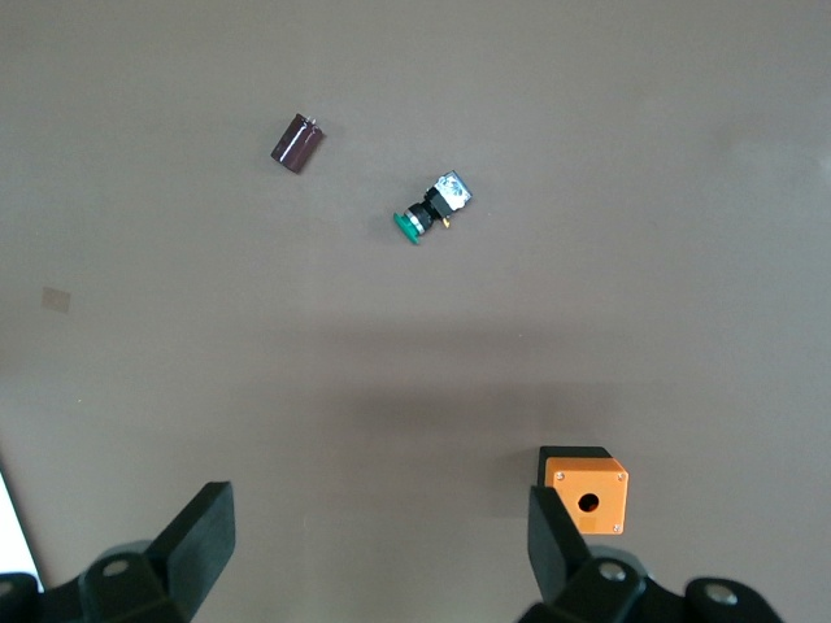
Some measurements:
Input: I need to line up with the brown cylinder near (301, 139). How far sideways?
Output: 10.3 centimeters to the left.
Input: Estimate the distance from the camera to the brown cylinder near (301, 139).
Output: 50.1 centimeters or so.
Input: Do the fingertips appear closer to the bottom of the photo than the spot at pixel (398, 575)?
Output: No.
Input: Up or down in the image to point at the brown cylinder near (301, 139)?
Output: Go up to aim at the brown cylinder near (301, 139).
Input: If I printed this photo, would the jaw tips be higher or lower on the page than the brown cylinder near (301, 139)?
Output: In the photo, the jaw tips appear lower than the brown cylinder near (301, 139).
